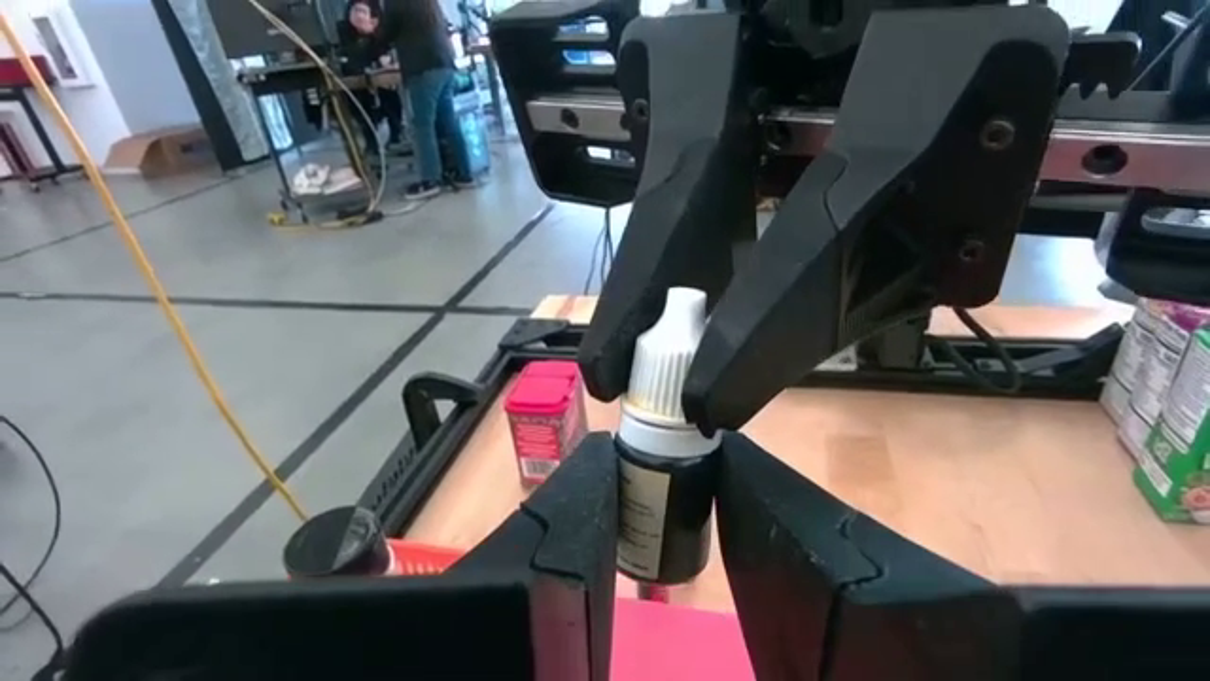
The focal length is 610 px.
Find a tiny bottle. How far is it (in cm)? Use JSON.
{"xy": [666, 453], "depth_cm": 9.5}
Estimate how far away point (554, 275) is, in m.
2.942
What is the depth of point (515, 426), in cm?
44.0
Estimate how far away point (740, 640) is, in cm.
29.7
